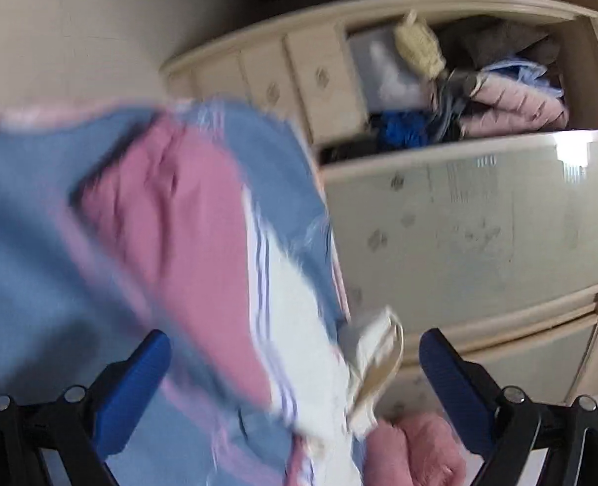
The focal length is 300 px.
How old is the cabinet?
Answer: The photo can't show how old the cabinet is.
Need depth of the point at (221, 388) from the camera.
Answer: 214 mm
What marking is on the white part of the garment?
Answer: Blue or purple stripes.
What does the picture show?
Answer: A tilted, blurry view of clothing lying on a blue and pink surface, beside a pale cabinet with drawers and an open shelf of piled fabric items, with gripper fingers at the bottom.
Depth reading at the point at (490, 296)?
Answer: 1110 mm
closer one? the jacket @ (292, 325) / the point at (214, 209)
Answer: the point at (214, 209)
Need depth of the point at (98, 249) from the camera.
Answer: 131 mm
